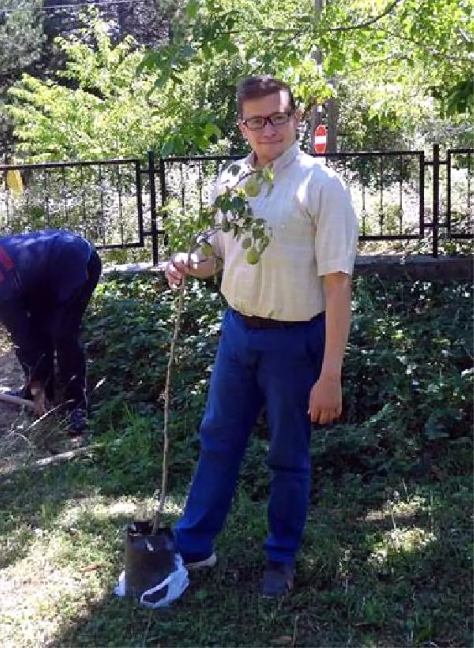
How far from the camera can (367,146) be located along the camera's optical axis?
18.7 m

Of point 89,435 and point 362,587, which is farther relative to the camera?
point 89,435

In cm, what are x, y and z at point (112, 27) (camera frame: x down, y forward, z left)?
(-906, 2878, 379)

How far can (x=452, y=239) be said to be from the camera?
26.4 ft

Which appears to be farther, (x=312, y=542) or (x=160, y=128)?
(x=160, y=128)

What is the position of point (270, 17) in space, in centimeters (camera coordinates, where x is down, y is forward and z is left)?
(-375, 1154, -41)

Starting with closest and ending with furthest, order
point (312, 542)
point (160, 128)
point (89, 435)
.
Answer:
point (312, 542), point (89, 435), point (160, 128)

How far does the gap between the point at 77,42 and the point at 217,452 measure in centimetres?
1583

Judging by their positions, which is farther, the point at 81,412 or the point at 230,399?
the point at 81,412

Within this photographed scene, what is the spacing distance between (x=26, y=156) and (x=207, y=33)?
52.3 ft

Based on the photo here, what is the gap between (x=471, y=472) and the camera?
4.61m

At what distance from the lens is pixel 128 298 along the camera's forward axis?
711 centimetres

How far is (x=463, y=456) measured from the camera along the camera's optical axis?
15.5ft

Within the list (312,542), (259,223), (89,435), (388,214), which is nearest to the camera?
(259,223)

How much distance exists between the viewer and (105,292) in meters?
7.18

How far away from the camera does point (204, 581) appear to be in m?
3.43

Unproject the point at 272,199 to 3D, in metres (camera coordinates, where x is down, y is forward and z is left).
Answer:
(-0.40, 3.03, -0.11)

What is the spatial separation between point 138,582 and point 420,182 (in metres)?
5.45

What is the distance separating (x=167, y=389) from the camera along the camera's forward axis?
3.26 metres

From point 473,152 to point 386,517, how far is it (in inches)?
195

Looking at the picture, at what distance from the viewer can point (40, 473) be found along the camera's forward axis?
474 centimetres

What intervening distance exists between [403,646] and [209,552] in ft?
2.66

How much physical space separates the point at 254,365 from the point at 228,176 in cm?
64
